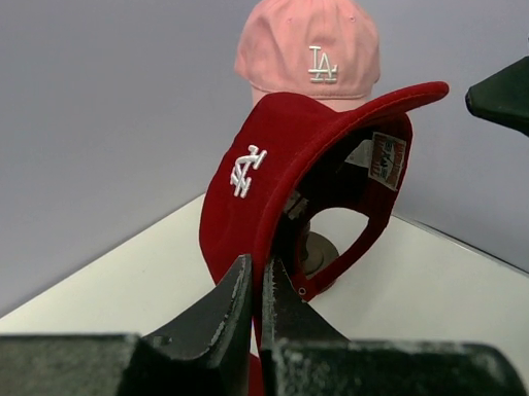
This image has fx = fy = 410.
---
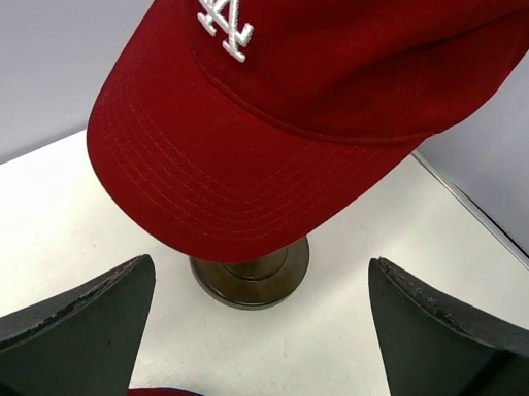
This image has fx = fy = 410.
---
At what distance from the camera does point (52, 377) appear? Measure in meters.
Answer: Estimated at 0.082 m.
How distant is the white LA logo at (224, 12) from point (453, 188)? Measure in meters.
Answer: I'd say 0.644 m.
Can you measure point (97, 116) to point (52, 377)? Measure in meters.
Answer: Roughly 0.163 m.
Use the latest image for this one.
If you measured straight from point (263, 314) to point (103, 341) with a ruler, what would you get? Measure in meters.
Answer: The distance is about 0.404 m.
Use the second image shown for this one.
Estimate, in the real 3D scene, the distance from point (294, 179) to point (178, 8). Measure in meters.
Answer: Estimated: 0.097 m.
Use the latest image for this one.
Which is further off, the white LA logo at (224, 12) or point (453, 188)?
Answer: Point (453, 188) sits farther back.
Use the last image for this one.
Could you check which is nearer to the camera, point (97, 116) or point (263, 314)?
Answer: Should be point (97, 116).
